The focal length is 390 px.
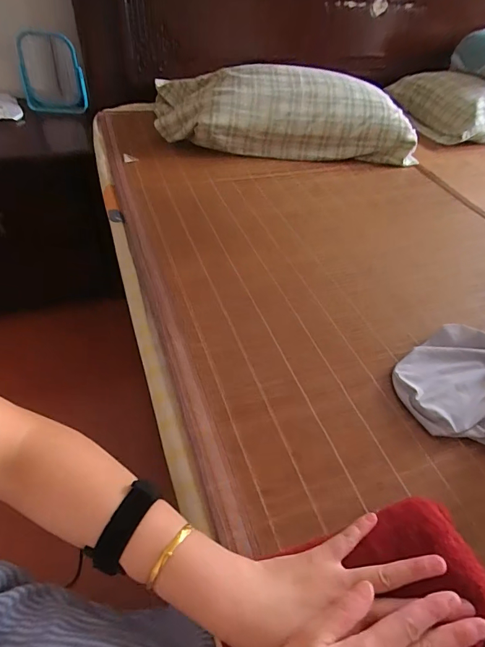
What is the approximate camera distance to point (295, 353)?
551 millimetres

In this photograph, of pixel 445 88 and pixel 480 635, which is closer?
pixel 480 635

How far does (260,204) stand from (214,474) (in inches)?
23.92

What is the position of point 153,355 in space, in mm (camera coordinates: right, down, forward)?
(-126, 46, 556)

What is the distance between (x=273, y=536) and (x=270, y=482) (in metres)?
0.06

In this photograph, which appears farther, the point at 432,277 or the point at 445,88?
the point at 445,88

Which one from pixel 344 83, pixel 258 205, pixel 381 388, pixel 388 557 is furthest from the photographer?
pixel 344 83

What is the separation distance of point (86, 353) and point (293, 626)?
44.99 inches

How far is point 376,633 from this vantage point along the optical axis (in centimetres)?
27.0

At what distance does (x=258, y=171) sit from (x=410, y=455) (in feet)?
2.34

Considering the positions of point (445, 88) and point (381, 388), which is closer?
point (381, 388)

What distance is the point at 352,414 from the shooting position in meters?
0.48

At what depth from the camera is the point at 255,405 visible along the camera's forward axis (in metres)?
0.48

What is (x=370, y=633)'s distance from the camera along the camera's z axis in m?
0.27

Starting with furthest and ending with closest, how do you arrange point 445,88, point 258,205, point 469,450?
point 445,88 > point 258,205 > point 469,450

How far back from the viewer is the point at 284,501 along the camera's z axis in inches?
16.08

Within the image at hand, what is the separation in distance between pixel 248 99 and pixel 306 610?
975 mm

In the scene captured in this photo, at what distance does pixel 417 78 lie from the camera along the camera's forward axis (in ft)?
4.30

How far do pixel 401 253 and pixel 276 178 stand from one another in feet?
1.17

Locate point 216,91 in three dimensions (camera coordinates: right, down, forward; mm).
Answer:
(-60, -542, 914)

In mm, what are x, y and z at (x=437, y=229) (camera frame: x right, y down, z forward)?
(390, -187, 781)

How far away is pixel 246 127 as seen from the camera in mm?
916

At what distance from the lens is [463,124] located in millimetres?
1133
